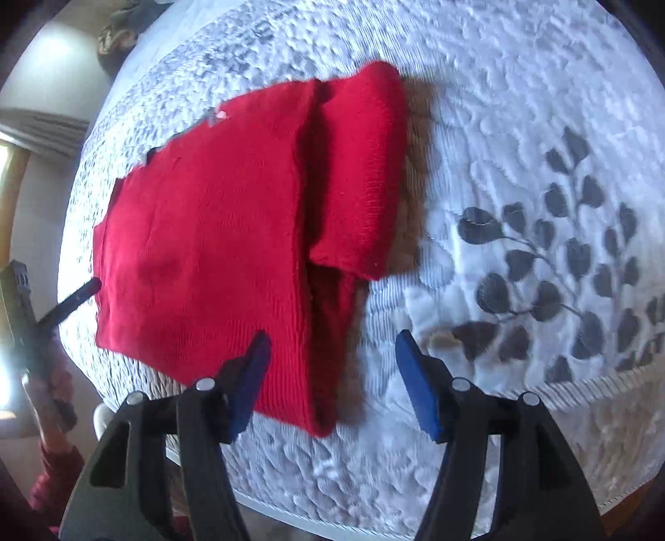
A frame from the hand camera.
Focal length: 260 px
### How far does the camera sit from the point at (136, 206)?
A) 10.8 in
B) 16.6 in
A

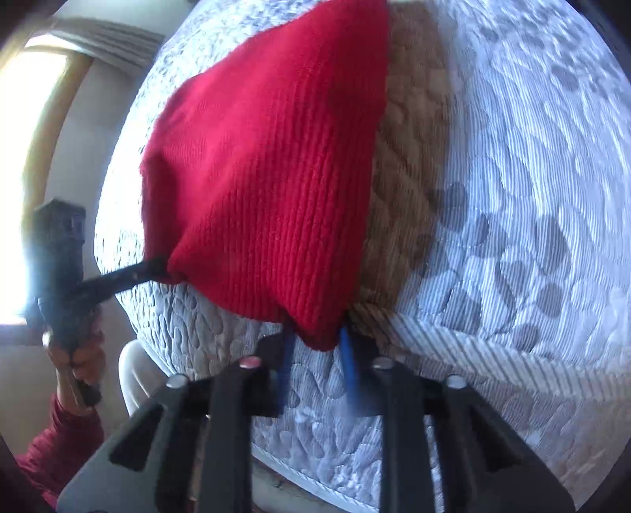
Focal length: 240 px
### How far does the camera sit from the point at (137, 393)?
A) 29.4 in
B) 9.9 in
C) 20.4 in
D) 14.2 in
B

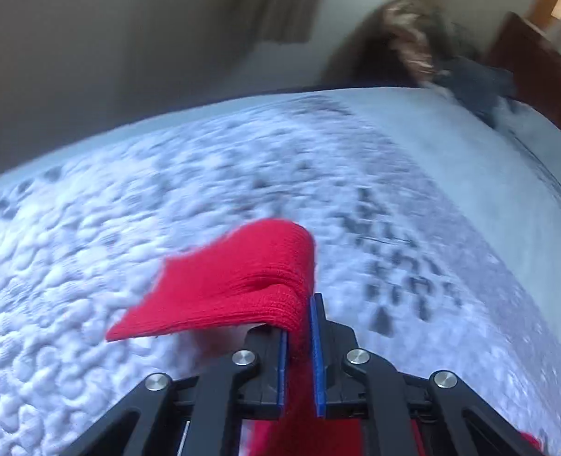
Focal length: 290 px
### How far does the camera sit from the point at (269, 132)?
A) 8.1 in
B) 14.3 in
B

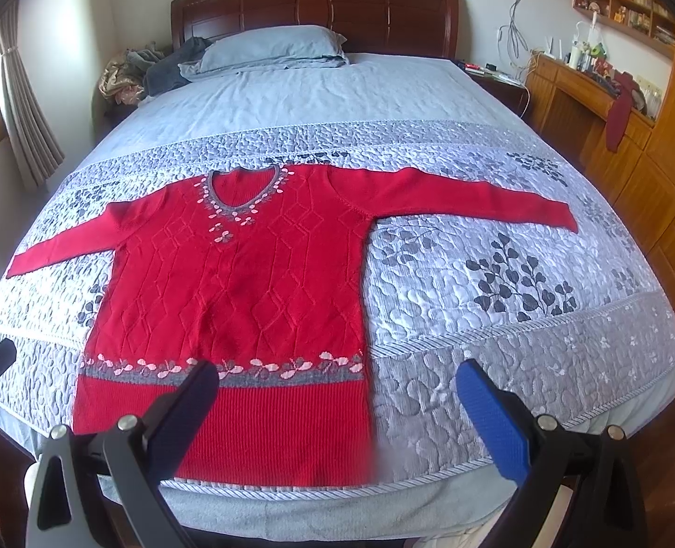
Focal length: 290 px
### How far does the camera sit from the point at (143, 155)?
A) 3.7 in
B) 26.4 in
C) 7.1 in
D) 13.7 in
B

